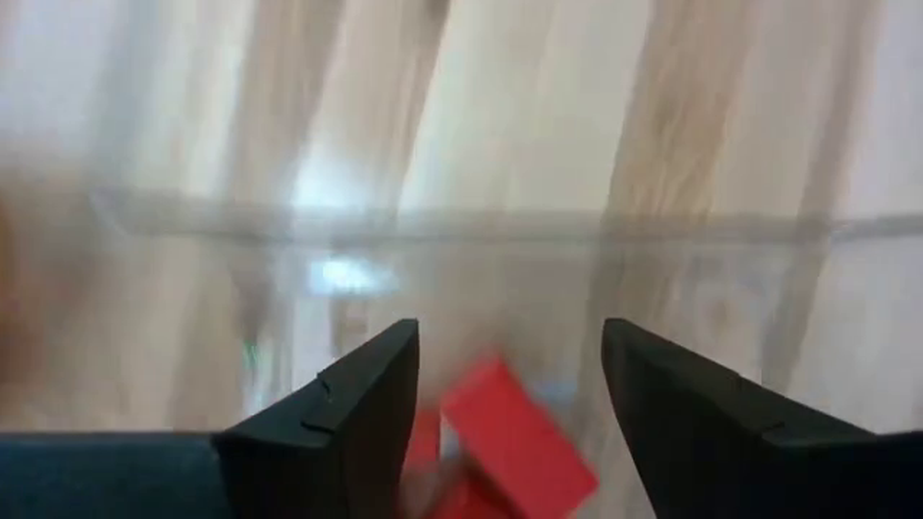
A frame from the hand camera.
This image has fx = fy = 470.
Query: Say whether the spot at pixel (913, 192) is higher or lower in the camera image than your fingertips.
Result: higher
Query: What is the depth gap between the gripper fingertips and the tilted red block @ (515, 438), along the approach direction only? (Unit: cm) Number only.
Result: 4.3
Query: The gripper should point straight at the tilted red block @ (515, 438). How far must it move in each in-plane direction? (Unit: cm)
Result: right by 0.8 / down by 6.4
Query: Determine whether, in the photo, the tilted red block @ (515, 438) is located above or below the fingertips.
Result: below
